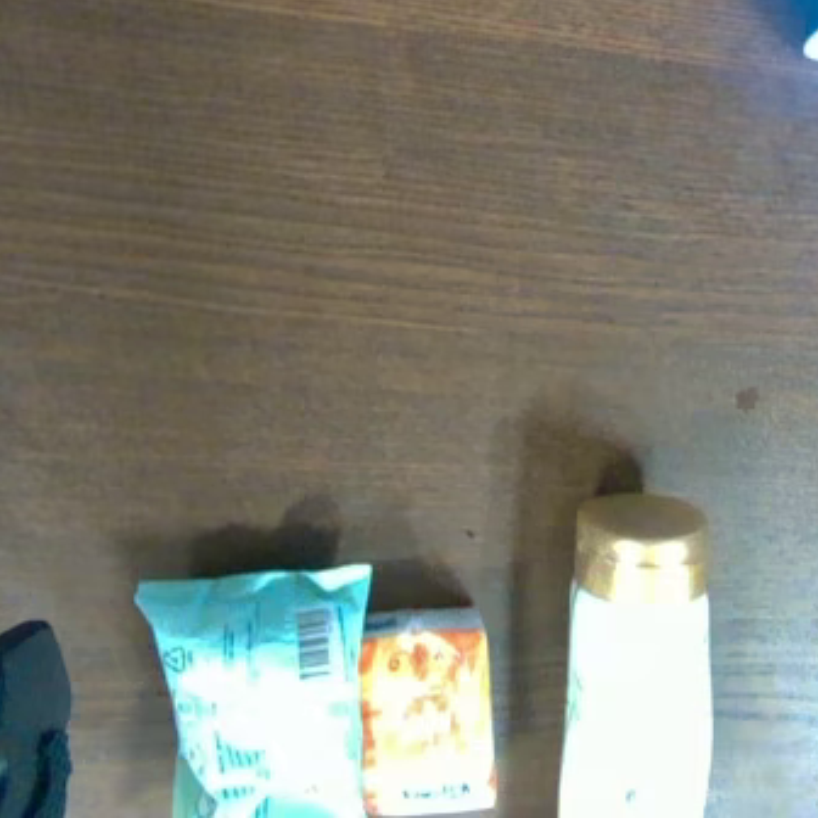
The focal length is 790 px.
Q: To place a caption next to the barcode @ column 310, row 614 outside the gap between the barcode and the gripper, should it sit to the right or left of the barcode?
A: left
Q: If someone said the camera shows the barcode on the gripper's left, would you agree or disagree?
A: agree
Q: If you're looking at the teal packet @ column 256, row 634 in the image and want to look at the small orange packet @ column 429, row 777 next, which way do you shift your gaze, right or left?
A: right
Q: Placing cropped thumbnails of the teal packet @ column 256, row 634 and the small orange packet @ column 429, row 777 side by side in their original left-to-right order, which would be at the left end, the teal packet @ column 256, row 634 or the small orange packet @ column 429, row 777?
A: the teal packet
